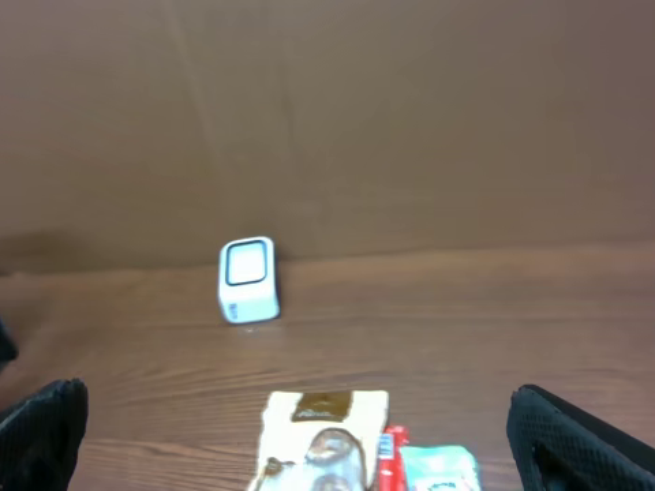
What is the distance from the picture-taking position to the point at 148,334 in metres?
0.75

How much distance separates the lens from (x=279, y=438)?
0.53 m

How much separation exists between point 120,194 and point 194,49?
329mm

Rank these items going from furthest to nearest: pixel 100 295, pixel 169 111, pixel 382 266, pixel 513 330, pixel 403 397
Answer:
pixel 100 295, pixel 382 266, pixel 169 111, pixel 513 330, pixel 403 397

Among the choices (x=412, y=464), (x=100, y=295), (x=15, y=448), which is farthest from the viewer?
(x=100, y=295)

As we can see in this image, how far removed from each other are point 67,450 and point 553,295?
69.9cm

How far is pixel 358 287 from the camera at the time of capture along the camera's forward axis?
75.5 cm

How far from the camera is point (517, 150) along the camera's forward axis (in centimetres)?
67.5

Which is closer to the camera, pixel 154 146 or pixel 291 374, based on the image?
pixel 291 374

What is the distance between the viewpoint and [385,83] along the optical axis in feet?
2.09

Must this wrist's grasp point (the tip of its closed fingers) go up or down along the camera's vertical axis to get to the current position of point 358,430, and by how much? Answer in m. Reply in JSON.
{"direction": "down", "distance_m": 0.182}

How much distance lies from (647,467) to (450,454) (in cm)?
45.7

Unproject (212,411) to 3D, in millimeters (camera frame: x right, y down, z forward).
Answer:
(-159, 228, 598)

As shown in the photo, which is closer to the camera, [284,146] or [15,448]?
[15,448]

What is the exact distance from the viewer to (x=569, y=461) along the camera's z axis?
0.08m

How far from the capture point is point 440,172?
71.0 cm

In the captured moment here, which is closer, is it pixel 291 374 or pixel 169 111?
pixel 291 374

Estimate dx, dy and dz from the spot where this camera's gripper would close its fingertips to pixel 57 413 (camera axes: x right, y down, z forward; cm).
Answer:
(-4.6, -0.2, -1.3)

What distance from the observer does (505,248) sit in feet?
2.53

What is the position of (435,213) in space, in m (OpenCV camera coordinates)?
(0.181, -0.054, 0.756)

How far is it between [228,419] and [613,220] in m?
0.66

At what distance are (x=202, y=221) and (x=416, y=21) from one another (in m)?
0.50

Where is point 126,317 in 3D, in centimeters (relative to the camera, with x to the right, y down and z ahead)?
(-37.3, 13.3, 79.5)

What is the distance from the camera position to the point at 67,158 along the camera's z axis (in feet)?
2.58

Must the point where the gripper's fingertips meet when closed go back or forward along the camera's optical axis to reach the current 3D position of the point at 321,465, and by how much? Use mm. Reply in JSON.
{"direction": "forward", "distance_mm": 399}

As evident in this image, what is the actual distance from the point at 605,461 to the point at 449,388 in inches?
21.07

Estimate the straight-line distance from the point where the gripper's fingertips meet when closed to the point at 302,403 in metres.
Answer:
0.51
